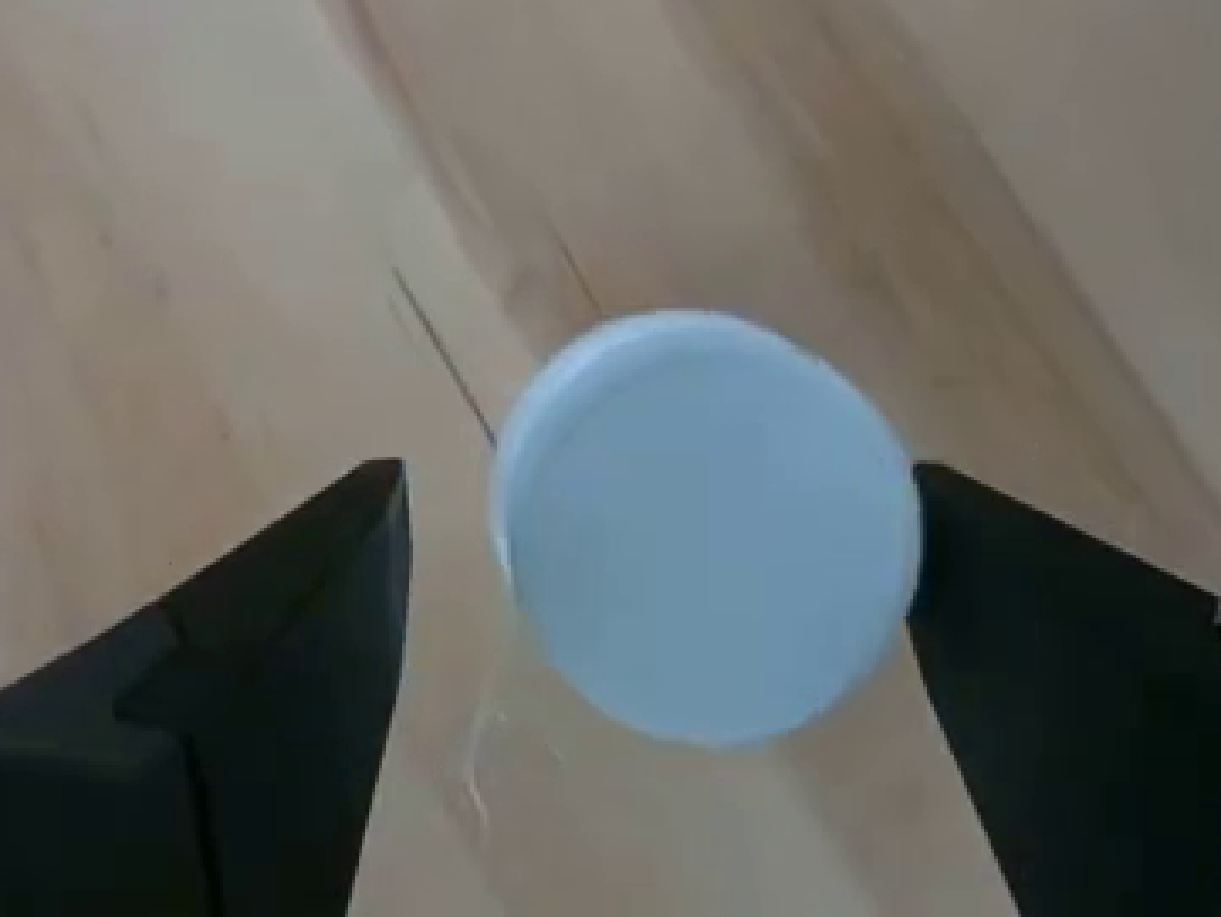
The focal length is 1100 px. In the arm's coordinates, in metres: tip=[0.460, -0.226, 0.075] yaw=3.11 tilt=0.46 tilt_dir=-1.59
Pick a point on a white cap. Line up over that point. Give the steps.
White cap: pixel (708, 516)
Spot straight below the gripper: (658, 511)
Gap right in the picture ≈ 0.004 m
Gap up in the picture ≈ 0.001 m
Picture right, in the arm's axes = (cos(yaw), sin(yaw)) = (cos(3.11), sin(3.11)) = (-1.000, 0.032)
Picture up, in the arm's axes = (-sin(yaw), cos(yaw)) = (-0.032, -1.000)
Move = gap right × picture right + gap up × picture up = 0.004 × (-1.000, 0.032) + 0.001 × (-0.032, -1.000) = (-0.004, -0.001) m
New position = tip + move = (0.460, -0.226) + (-0.004, -0.001) = (0.456, -0.227) m
Length of the move = √((-0.004)² + (-0.001)²) = 0.004 m
Lined up before the move (within 0.02 m)? 0.004 < 0.02, so yes
